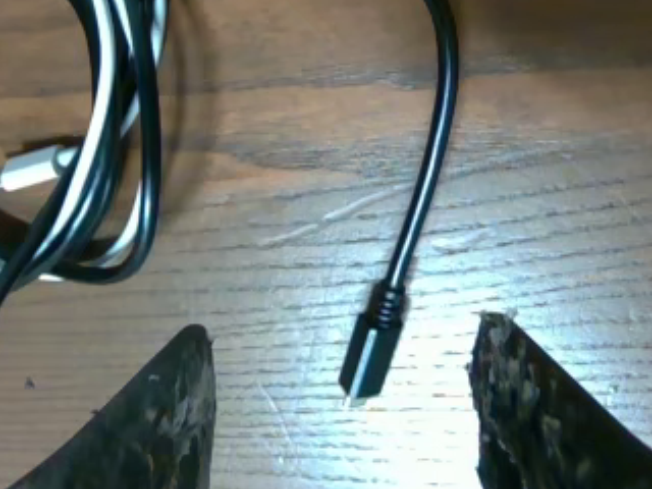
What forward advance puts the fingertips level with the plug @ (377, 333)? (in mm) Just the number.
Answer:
58
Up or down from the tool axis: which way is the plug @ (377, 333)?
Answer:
down
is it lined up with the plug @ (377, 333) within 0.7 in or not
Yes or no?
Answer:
no
